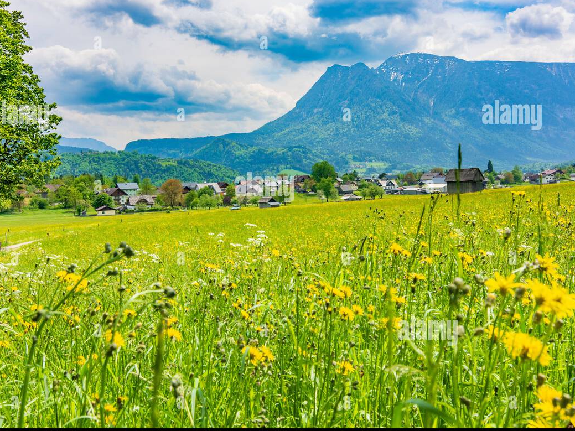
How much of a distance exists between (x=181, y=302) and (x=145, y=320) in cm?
48

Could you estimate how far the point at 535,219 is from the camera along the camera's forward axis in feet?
23.9

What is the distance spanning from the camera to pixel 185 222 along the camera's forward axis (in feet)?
107

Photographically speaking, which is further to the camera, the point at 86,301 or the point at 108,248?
the point at 86,301

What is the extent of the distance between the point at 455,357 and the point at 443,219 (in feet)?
33.5

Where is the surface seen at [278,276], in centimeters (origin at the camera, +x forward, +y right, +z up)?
(483, -13, -80)

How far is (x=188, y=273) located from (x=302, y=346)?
5.15 meters

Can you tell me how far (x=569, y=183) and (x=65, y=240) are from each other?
44.4m

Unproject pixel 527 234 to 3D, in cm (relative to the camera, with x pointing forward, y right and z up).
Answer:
(544, 335, -27)

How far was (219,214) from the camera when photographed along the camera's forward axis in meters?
44.2

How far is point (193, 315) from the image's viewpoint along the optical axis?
381 cm

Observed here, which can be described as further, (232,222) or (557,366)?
(232,222)

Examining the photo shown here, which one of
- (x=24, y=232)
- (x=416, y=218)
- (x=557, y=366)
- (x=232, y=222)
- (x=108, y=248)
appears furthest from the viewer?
(x=24, y=232)

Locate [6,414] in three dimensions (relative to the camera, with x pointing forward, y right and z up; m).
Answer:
(2.08, -1.64, -1.16)

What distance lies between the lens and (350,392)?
205 centimetres

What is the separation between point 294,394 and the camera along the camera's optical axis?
231 cm

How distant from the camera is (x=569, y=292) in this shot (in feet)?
11.1

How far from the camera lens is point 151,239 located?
18985 mm

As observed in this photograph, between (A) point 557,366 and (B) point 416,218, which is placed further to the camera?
(B) point 416,218

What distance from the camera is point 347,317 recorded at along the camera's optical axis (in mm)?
2462

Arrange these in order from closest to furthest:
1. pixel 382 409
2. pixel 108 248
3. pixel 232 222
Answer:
1. pixel 108 248
2. pixel 382 409
3. pixel 232 222

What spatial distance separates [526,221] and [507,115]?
1173 cm

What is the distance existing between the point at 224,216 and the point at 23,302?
3408 cm
